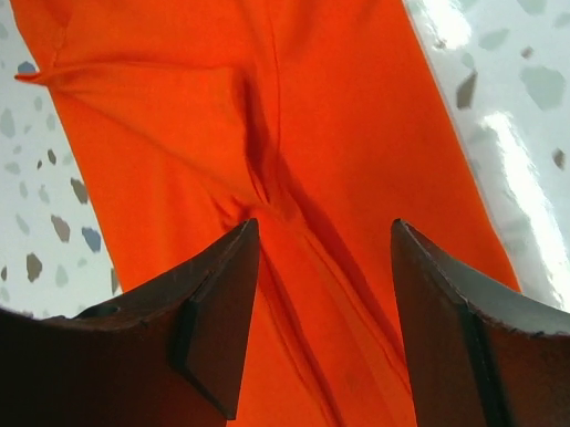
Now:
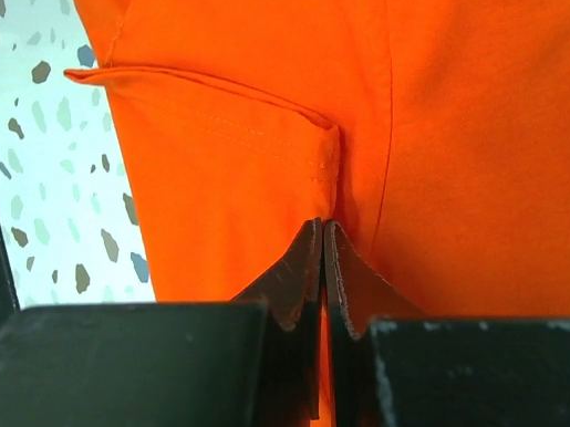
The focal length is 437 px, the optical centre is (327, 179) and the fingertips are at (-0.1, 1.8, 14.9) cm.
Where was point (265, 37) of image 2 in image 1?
[180, 31]
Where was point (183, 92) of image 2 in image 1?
[121, 76]
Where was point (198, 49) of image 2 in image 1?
[130, 45]
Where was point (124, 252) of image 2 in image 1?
[75, 230]
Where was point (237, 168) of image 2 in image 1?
[169, 127]
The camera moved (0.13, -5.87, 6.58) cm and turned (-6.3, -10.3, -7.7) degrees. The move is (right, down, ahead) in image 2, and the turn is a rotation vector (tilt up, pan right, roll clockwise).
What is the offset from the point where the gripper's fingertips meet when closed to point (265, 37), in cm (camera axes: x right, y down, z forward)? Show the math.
Same point in image 1: (180, 31)
Lens distortion: small
Corrected for the turn = (180, 31) rotated by (6.3, 10.3, 7.7) degrees = (283, -31)
Shift in y = -31 − 37 = -68 px
Pixels from centre = -31 − 179 = -210 px
Depth = (focal length × move down − pixels from centre × move ahead) ÷ shift = (437 × (-5.87) − (-210) × 6.58) ÷ (-68) = (-2565.19 − (-1381.8)) ÷ (-68) = -1183.39 ÷ (-68) = 17.4 cm
Right of the camera = (x − centre x) × depth ÷ focal length = (265 − 327) × 17.4 ÷ 437 = -2.5 cm
Down from the camera = (y − centre y) × depth ÷ focal length = (37 − 179) × 17.4 ÷ 437 = -5.7 cm
Offset = (right, down, depth) − fingertips = (-2.5, -5.7, 17.4) − (-0.1, 1.8, 14.9) = (-2.4, -7.5, 2.5) cm
Between the fingers? no
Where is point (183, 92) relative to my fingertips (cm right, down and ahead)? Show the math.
Same point in image 1: (121, 76)
Lens distortion: small
Corrected for the turn = (121, 76) rotated by (6.3, 10.3, 7.7) degrees = (223, 11)
Shift in y = 11 − 92 = -81 px
Pixels from centre = 11 − 179 = -168 px
Depth = (focal length × move down − pixels from centre × move ahead) ÷ shift = (437 × (-5.87) − (-168) × 6.58) ÷ (-81) = (-2565.19 − (-1105.44)) ÷ (-81) = -1459.75 ÷ (-81) = 18.0 cm
Right of the camera = (x − centre x) × depth ÷ focal length = (183 − 327) × 18.0 ÷ 437 = -5.9 cm
Down from the camera = (y − centre y) × depth ÷ focal length = (92 − 179) × 18.0 ÷ 437 = -3.6 cm
Offset = (right, down, depth) − fingertips = (-5.9, -3.6, 18.0) − (-0.1, 1.8, 14.9) = (-5.8, -5.4, 3.1) cm
Between the fingers? no
